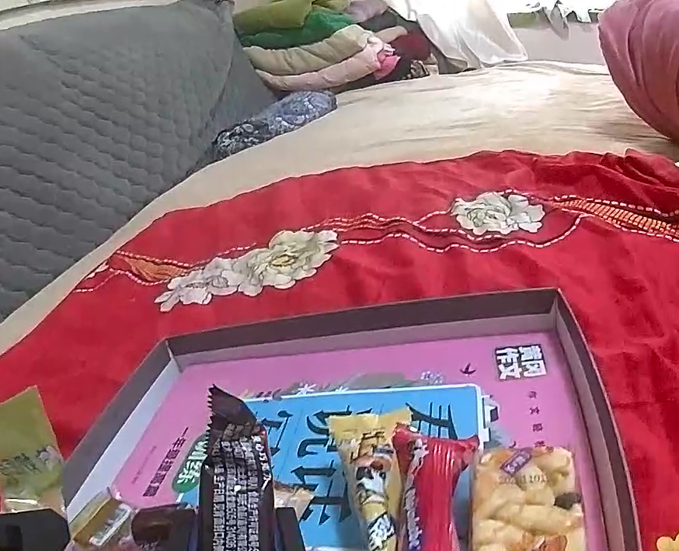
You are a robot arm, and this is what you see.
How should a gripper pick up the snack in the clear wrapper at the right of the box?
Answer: Grip it gently by its sides so the snack inside doesn't get crushed.
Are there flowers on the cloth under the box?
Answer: Yes, pale flowers.
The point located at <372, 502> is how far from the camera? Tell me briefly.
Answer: Depth: 17.1 centimetres.
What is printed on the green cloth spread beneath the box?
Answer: The cloth is red, with pale flowers on it.
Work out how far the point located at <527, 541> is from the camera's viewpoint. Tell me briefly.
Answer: I'd estimate 14.2 centimetres.
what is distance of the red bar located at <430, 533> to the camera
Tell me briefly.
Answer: Roughly 14.0 centimetres.
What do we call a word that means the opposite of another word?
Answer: A word with the opposite meaning is called an antonym.
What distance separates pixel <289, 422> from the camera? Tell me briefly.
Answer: I'd say 27.7 centimetres.
